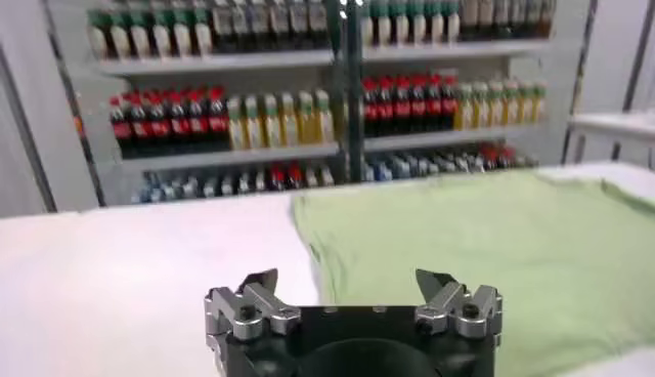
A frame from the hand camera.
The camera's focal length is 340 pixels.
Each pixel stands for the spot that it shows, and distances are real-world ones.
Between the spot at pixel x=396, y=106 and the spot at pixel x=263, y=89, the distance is 0.5 m.
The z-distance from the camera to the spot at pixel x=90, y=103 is 1.2 m.
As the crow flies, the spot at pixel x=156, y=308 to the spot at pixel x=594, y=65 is 2.8 m.
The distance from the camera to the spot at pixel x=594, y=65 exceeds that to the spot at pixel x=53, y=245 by 1.7 m.
